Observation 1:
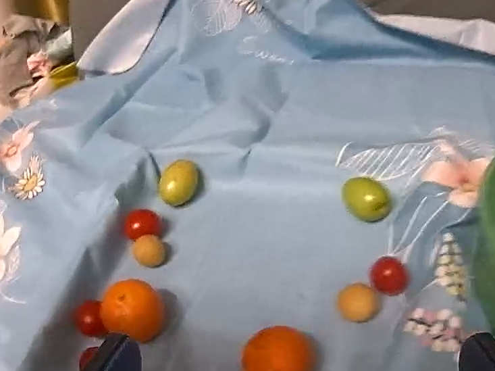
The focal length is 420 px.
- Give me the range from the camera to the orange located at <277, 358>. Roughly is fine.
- It's about 231 mm away.
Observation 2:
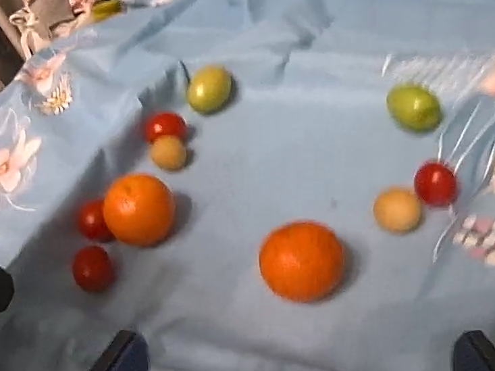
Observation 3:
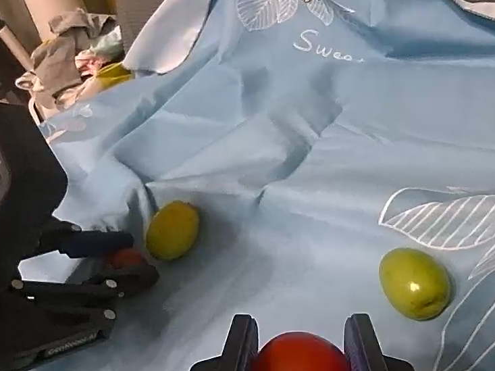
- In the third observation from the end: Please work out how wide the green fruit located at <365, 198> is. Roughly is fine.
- Around 42 mm, I'd say.
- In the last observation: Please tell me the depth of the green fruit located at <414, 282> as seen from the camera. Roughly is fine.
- It's about 207 mm away.
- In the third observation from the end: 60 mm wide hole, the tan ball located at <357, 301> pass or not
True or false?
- True.
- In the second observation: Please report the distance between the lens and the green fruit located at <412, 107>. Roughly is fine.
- Maybe 282 mm.
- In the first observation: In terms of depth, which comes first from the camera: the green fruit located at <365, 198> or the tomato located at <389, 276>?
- the tomato
